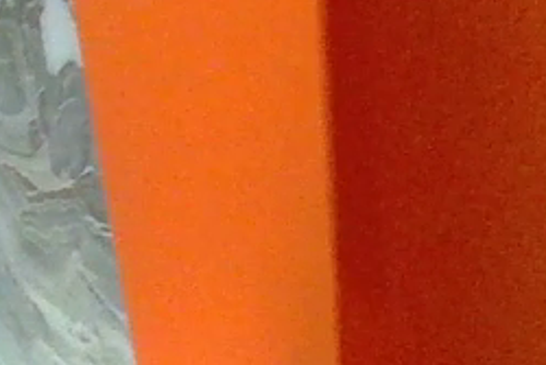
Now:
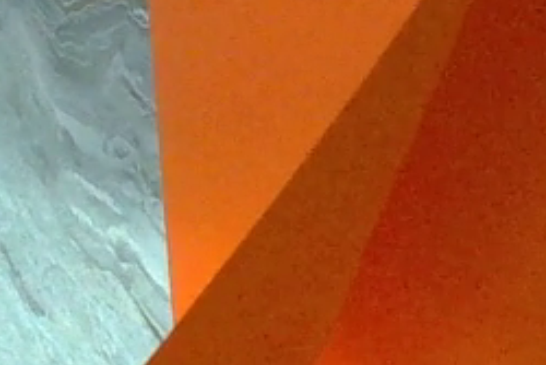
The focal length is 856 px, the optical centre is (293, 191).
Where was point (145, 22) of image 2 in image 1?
[97, 230]
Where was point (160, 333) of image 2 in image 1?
out of view
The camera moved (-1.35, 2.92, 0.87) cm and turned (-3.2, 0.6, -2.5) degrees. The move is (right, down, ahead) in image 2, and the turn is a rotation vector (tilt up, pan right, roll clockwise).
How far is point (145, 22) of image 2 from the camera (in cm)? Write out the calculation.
Match in image 1: (97, 230)
Lens distortion: small
Without the rotation = (97, 230) rotated by (3.2, -0.6, 2.5) degrees = (87, 173)
Parallax in y = 173 - 22 = 151 px
Pixels from centre = 173 - 191 = -18 px
Depth = (focal length × move down - pixels from centre × move ahead) / parallax = (856 × 2.92 - (-18) × 0.87) / 151 = (2499.52 - (-15.66)) / 151 = 2515.18 / 151 = 16.7 cm
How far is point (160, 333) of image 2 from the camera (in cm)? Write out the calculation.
Match in image 1: out of view, so can't triangulate
Depth ≈ 19.7 cm
